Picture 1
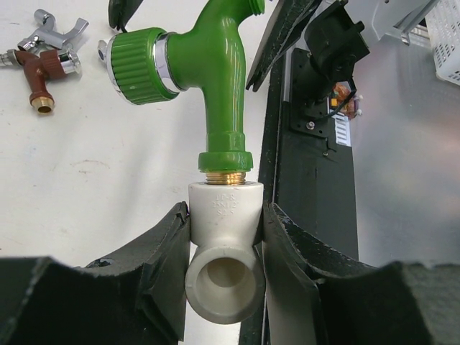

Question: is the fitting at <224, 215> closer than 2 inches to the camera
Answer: No

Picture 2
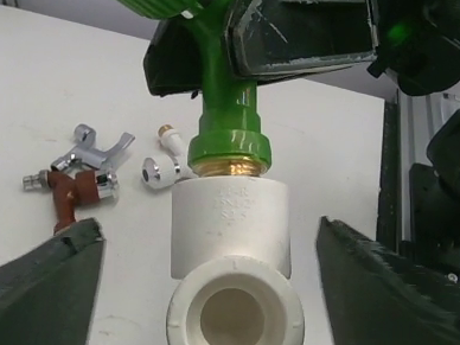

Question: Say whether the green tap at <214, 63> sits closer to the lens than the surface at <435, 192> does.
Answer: Yes

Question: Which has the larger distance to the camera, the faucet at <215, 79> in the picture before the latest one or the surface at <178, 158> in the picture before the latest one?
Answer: The farther one is the surface at <178, 158> in the picture before the latest one.

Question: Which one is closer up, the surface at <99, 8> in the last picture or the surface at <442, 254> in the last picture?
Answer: The surface at <442, 254> in the last picture, I think.

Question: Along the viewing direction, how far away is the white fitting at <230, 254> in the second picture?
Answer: Depth: 5.3 inches.

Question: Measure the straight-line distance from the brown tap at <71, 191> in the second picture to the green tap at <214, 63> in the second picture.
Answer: That's roughly 14.8 inches.

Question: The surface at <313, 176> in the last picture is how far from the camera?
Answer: The surface at <313, 176> in the last picture sits about 23.4 inches away.

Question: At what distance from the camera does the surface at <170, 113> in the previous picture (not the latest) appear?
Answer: Looks like 16.9 inches.

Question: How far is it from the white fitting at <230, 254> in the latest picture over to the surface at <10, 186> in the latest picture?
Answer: Approximately 18.0 inches.

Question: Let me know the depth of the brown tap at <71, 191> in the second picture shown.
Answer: Approximately 19.3 inches.

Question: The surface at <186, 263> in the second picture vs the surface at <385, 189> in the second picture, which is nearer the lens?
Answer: Going with the surface at <186, 263> in the second picture.

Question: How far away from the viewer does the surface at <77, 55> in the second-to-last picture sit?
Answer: Looks like 16.9 inches.

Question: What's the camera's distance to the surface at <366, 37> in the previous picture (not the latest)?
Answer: 15.1 inches from the camera.

